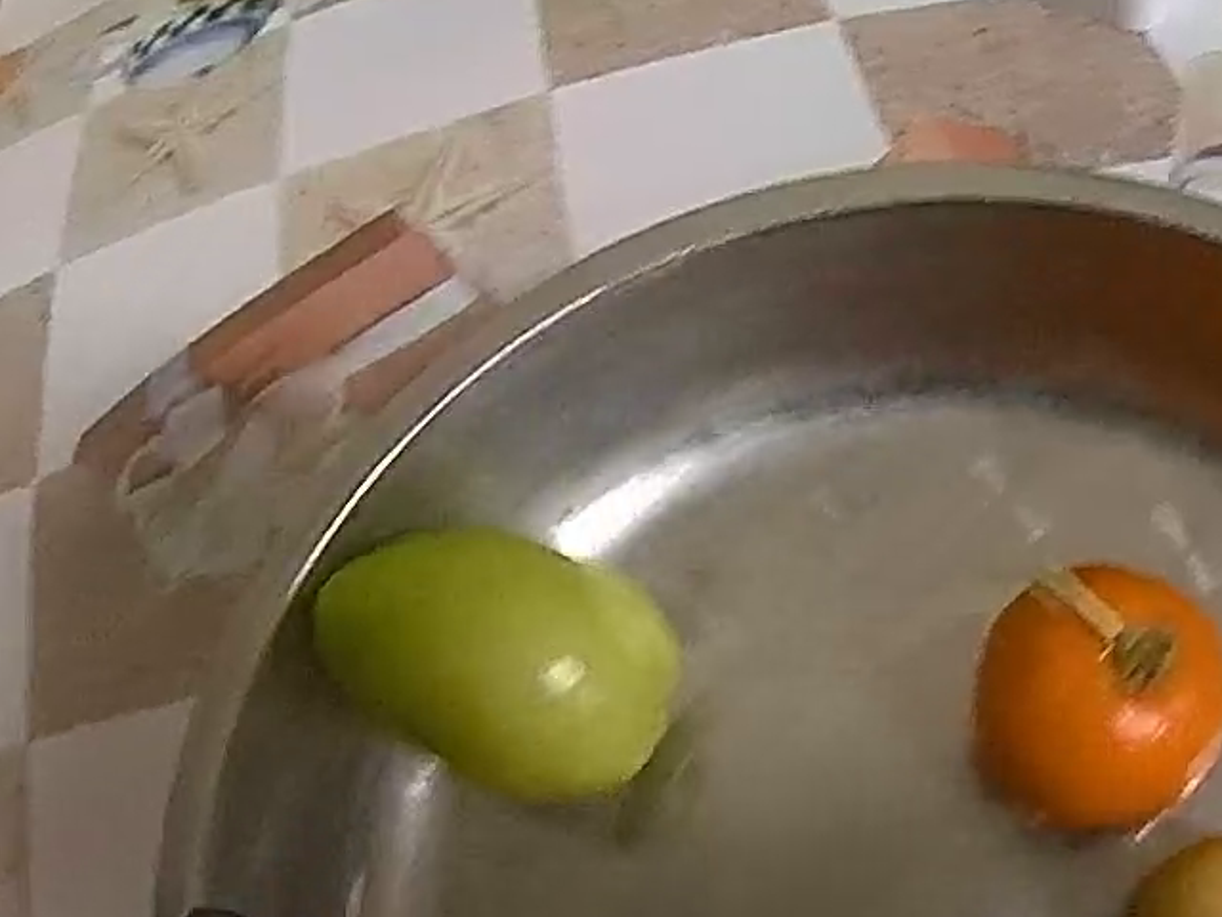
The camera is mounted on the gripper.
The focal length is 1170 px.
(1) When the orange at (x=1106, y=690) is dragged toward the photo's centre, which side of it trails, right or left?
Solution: Right
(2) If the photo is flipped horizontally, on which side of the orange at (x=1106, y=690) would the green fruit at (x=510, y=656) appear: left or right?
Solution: Right
